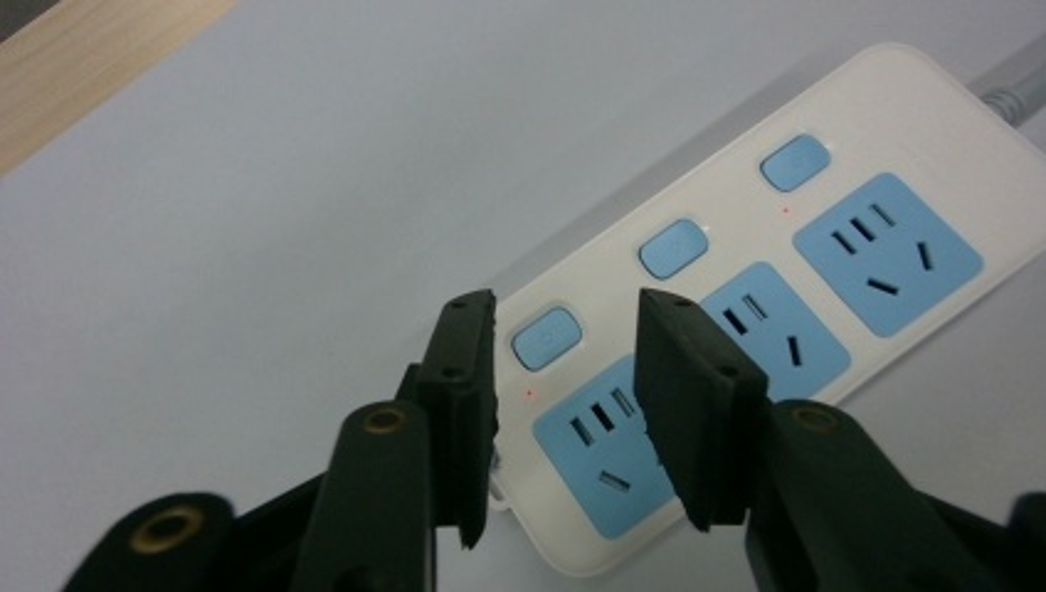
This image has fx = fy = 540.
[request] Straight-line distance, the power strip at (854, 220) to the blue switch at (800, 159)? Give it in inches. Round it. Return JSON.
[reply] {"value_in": 1}
